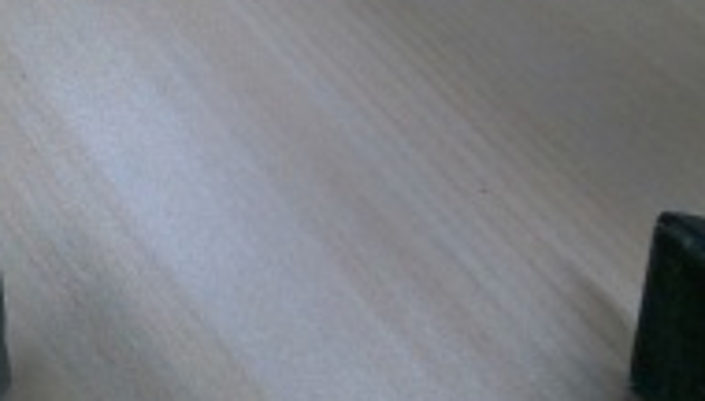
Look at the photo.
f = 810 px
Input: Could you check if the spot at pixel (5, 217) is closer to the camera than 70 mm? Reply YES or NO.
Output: NO
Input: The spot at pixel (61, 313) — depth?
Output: Approx. 102 mm
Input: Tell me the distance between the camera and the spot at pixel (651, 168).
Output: Approx. 122 mm
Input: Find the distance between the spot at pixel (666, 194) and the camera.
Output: Approx. 120 mm
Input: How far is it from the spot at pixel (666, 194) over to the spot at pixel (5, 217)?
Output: Approx. 93 mm
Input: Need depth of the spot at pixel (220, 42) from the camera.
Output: Approx. 127 mm
